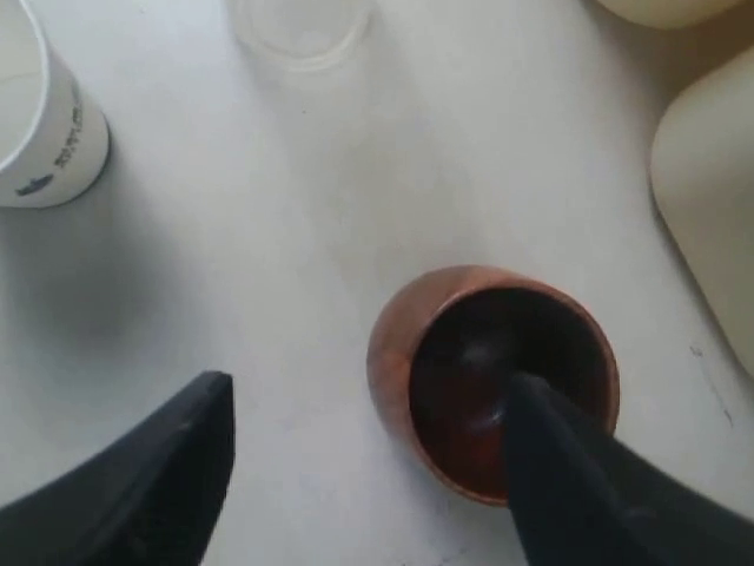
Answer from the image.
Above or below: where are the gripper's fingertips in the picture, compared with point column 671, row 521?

In the picture, the gripper's fingertips are above point column 671, row 521.

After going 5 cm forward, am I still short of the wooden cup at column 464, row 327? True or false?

True.

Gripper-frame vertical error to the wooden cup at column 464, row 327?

Shift 3.7 cm down.

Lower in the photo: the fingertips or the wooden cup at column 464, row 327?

In the photo, the fingertips appear lower than the wooden cup at column 464, row 327.

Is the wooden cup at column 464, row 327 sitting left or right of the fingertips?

Right, no doubt.

